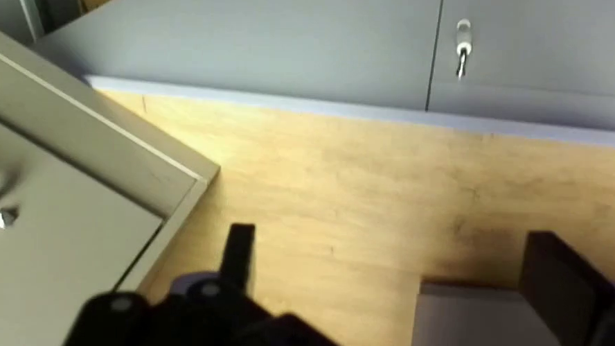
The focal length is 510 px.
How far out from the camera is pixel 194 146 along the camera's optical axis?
0.622 m

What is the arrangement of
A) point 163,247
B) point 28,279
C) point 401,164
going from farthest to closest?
point 401,164, point 163,247, point 28,279

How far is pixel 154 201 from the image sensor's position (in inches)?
20.78

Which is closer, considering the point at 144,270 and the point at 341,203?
the point at 144,270

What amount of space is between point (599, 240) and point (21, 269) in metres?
0.580

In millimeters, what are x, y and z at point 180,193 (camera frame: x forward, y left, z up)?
(558, 142, -23)

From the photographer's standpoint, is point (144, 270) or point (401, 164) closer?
point (144, 270)

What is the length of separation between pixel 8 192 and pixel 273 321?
0.447 m

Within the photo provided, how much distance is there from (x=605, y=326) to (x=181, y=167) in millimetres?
528

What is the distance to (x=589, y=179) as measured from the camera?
1.768 ft

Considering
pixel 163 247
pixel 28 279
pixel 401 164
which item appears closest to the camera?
pixel 28 279

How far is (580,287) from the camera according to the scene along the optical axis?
0.434 feet

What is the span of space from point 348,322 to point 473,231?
0.235 metres

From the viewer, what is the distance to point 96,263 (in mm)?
441

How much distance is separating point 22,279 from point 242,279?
0.360 m

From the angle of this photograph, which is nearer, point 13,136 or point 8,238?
point 8,238

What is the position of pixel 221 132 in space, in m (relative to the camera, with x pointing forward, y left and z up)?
(0.607, 0.104, 0.048)

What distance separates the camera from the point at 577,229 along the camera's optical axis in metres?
0.567

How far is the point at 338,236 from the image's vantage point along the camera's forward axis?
64.0 cm

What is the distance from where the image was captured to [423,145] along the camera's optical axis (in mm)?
557

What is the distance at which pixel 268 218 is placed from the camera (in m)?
0.651

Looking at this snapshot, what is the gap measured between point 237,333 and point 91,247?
402mm

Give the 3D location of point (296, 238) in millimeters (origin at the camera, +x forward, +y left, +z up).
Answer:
(658, 14, -85)
